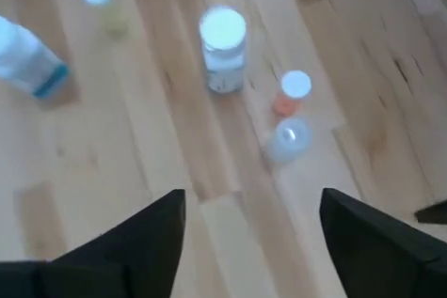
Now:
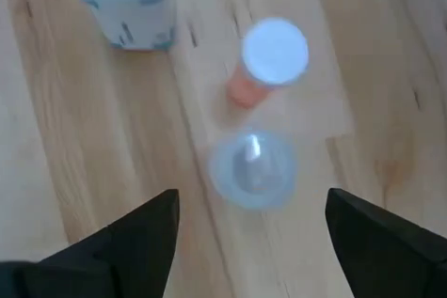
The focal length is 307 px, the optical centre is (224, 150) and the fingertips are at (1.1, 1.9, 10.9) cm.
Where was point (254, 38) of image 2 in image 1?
[287, 80]
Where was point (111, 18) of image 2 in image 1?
[219, 78]
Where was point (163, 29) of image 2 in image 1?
[240, 81]
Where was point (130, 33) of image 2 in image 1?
[224, 84]
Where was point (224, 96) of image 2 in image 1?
[272, 113]
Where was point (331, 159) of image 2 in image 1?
[336, 140]
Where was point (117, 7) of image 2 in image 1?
[223, 72]
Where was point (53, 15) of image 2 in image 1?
[180, 79]
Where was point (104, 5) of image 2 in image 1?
[219, 72]
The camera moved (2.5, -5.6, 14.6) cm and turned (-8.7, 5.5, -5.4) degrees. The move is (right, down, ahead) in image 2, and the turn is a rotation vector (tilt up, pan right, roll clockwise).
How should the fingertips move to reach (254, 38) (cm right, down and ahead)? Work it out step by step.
In image 1: (287, 80)
Lens distortion: small, but the shift is too small to rely on once the turn is undone
Estimated depth: about 11.9 cm
Right of the camera = (x - centre x) * depth / focal length = (254 - 224) * 11.9 / 307 = 1.2 cm
Down from the camera = (y - centre y) * depth / focal length = (38 - 150) * 11.9 / 307 = -4.3 cm
From the fingertips = (right, down, depth) - fingertips = (1.2, -4.3, 11.9) - (1.1, 1.9, 10.9) = (0.1, -6.2, 1.0) cm
Would closing now pinch that exact spot? no
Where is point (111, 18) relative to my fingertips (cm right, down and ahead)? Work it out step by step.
In image 1: (219, 78)
Lens distortion: small
Corrected for the turn = (219, 78) rotated by (8.7, -5.5, 5.4) degrees = (198, 24)
Disparity in x = 198 - 111 = 87 px
Pixels from centre = 198 - 224 = -26 px
Depth = (focal length * move right - pixels from centre * move ahead) / disparity = (307 * 2.5 - (-26) * 14.6) / 87 = (767.5 - (-379.6)) / 87 = 1147.1 / 87 = 13.2 cm
Right of the camera = (x - centre x) * depth / focal length = (111 - 224) * 13.2 / 307 = -4.9 cm
Down from the camera = (y - centre y) * depth / focal length = (18 - 150) * 13.2 / 307 = -5.7 cm
From the fingertips = (right, down, depth) - fingertips = (-4.9, -5.7, 13.2) - (1.1, 1.9, 10.9) = (-6.0, -7.6, 2.3) cm
Would closing now pinch that exact spot? no
